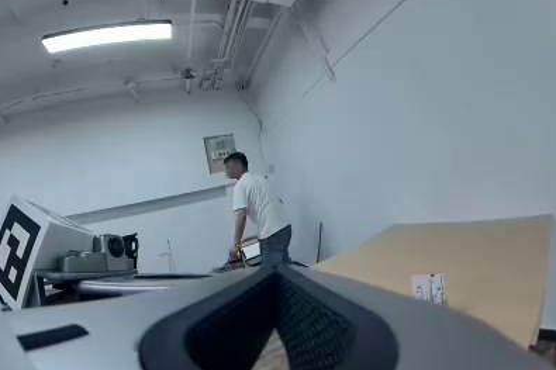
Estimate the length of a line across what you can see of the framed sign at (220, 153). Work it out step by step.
True size ≈ 49.3 cm
Edge pixels: (218, 135), (222, 168)
Size in pixels = √((222 - 218)² + (168 - 135)²) = 33 px
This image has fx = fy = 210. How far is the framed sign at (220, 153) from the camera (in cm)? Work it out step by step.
Depth = focal length · true size / size in pixels = 210 · 49.3 / 33 = 313.7 cm
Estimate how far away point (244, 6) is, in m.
1.853
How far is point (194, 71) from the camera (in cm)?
238.4
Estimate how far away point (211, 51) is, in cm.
261.9
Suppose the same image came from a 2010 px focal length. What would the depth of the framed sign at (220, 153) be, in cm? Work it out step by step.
Depth = focal length · true size / size in pixels = 2010 · 49.3 / 33 = 3002.8 cm
